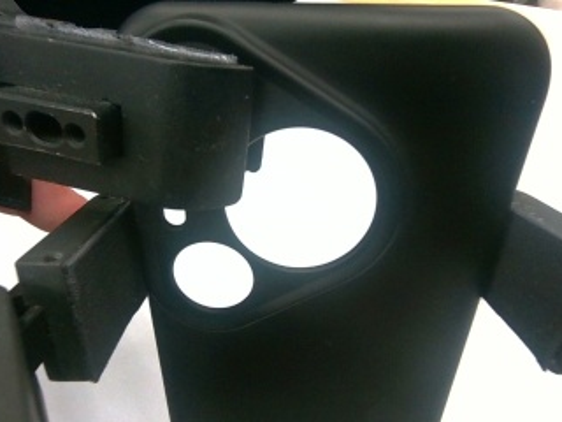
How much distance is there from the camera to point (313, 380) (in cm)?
9.6

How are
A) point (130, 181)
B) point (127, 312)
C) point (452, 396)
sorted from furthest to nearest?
point (452, 396) → point (127, 312) → point (130, 181)

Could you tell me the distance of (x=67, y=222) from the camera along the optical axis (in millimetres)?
76

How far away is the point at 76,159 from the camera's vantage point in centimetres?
5.8

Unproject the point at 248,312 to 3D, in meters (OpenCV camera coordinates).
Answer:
(-0.008, 0.024, 0.090)

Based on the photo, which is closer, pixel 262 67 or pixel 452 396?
pixel 262 67

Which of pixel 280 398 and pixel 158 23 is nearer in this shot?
pixel 158 23

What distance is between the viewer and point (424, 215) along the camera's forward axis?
79 millimetres

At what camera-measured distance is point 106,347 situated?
0.075 metres

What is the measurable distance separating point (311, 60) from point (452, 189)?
0.122 feet

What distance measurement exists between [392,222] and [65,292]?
0.063m

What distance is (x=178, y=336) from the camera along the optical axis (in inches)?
3.69

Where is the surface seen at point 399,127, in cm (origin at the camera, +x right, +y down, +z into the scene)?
(2.2, -1.6, 7.2)

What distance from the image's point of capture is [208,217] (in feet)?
0.268

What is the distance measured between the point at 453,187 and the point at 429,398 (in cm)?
5.8

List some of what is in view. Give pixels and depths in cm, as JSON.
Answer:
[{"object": "case", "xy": [397, 264], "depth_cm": 8.3}]

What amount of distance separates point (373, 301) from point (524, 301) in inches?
1.19

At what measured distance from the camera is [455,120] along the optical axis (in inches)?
2.80
